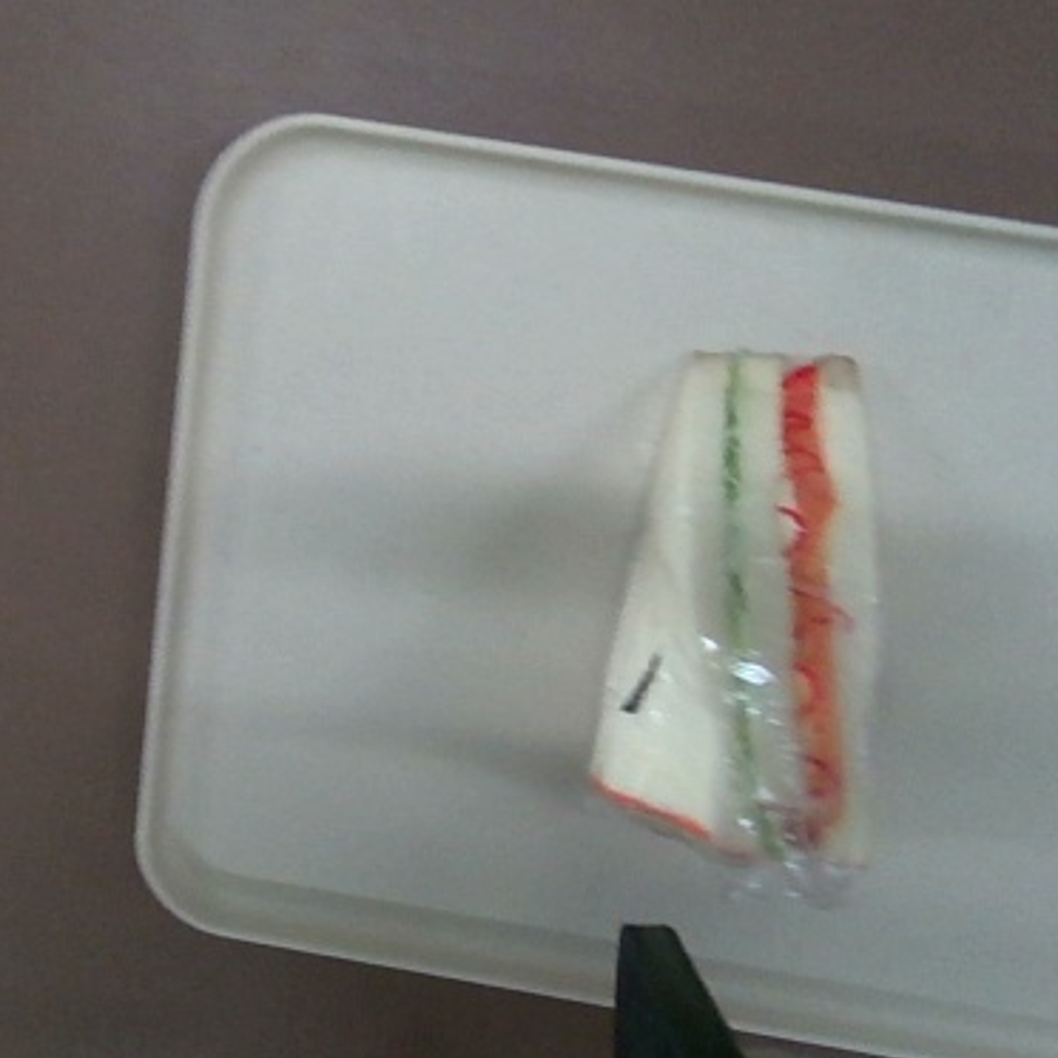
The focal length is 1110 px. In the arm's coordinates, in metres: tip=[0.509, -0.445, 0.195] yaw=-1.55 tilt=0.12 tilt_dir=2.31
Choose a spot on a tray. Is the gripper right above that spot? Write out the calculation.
Tray: at (376, 570)
Spot straight below the gripper: (397, 599)
Offset right in the image ≈ -0.007 m
Offset up in the image ≈ 0.010 m
Image right, in the arm's axes = (cos(yaw), sin(yaw)) = (cos(-1.55), sin(-1.55)) = (0.021, -1.000)
Image up, in the arm's axes = (-sin(yaw), cos(yaw)) = (1.000, 0.021)
Move = offset right * image right + offset up * image up = -0.007 * (0.021, -1.000) + 0.010 * (1.000, 0.021) = (0.010, 0.007) m
Target = tip + move = (0.509, -0.445) + (0.010, 0.007) = (0.519, -0.438) m
Distance to move = sqrt(0.010^2 + 0.007^2) = 0.012 m
Lined up (within 0.02 m)? 0.012 < 0.02, so yes
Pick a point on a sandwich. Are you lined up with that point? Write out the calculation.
Sandwich: at (746, 621)
Spot straight below the gripper: (397, 599)
Offset right in the image ≈ 0.095 m
Offset up in the image ≈ 0.010 m
Image right, in the arm's axes = (cos(yaw), sin(yaw)) = (cos(-1.55), sin(-1.55)) = (0.021, -1.000)
Image up, in the arm's axes = (-sin(yaw), cos(yaw)) = (1.000, 0.021)
Move = offset right * image right + offset up * image up = 0.095 * (0.021, -1.000) + 0.010 * (1.000, 0.021) = (0.012, -0.095) m
Target = tip + move = (0.509, -0.445) + (0.012, -0.095) = (0.521, -0.540) m
Distance to move = sqrt(0.012^2 + (-0.095)^2) = 0.096 m
Lined up (within 0.02 m)? 0.096 >= 0.02, so no
